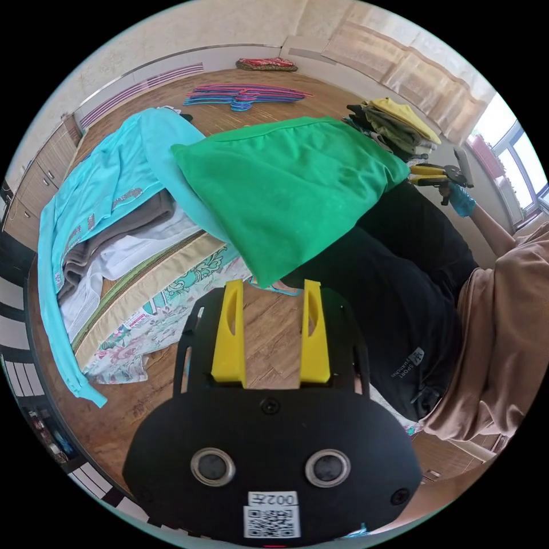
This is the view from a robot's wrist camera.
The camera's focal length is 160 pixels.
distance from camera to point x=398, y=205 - 303 millimetres
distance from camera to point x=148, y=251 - 198 millimetres
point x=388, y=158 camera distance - 281 millimetres
